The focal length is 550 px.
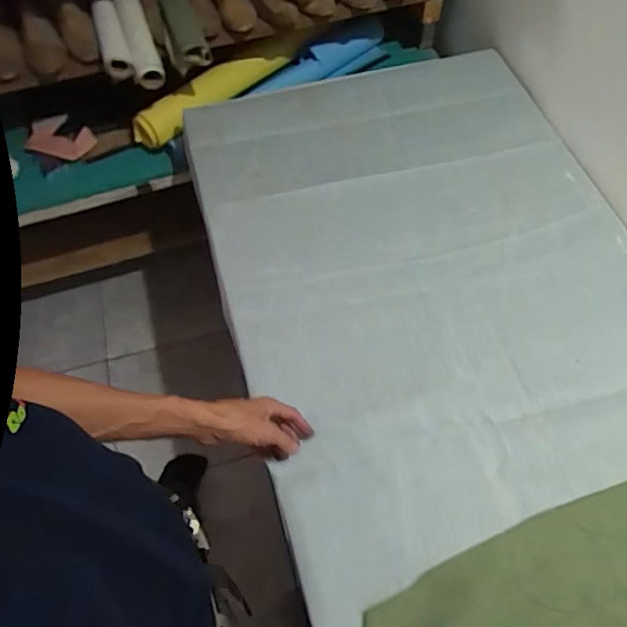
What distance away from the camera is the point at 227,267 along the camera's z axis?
92.6cm

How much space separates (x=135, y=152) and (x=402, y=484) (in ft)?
3.081

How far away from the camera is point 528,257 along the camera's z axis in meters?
0.932

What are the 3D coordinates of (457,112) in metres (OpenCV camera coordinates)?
(0.292, -0.406, 1.110)

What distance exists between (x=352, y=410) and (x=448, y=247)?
33.1cm

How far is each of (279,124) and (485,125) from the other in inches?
16.10

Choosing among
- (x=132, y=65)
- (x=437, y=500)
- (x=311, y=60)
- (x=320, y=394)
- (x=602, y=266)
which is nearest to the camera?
(x=437, y=500)

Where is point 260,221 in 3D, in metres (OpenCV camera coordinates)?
(-0.094, -0.162, 0.970)

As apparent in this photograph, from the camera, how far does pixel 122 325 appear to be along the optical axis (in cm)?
178.0

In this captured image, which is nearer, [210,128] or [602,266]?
[602,266]

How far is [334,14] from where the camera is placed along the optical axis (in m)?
1.200

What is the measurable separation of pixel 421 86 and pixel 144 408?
2.967 ft

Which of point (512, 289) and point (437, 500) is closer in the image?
point (437, 500)

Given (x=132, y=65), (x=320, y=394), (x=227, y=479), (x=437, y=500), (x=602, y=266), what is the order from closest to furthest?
(x=437, y=500) → (x=320, y=394) → (x=602, y=266) → (x=132, y=65) → (x=227, y=479)

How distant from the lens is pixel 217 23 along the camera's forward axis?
3.717 ft

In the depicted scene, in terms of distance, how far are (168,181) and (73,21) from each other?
0.356m

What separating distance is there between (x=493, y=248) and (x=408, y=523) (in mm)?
478

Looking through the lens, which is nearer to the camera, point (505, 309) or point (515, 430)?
point (515, 430)

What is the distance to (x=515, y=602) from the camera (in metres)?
0.669

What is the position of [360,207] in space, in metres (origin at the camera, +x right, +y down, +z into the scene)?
(0.083, -0.190, 0.978)

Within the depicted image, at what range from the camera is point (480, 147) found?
1.064 m

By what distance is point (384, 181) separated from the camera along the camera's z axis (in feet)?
3.304

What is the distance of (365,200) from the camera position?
0.986 meters
